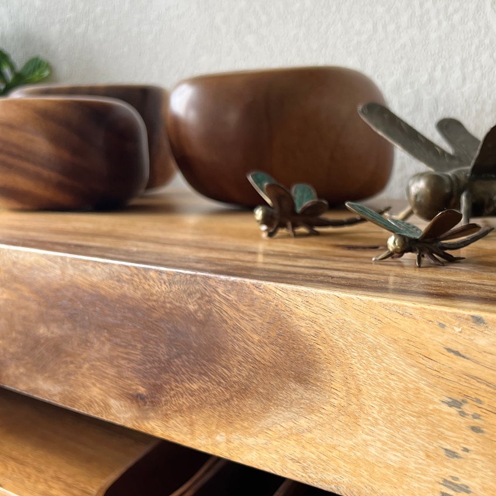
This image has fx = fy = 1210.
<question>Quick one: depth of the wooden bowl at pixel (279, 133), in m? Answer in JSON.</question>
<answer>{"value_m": 0.800}</answer>
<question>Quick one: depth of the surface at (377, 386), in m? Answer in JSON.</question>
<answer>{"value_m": 0.469}</answer>
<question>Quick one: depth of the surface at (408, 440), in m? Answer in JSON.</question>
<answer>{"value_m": 0.464}</answer>
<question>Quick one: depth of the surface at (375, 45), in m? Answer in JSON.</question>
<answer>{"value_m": 0.934}</answer>
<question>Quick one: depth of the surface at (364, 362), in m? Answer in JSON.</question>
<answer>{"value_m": 0.473}</answer>
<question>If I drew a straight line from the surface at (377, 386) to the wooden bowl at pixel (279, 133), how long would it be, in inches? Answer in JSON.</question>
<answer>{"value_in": 14.7}</answer>
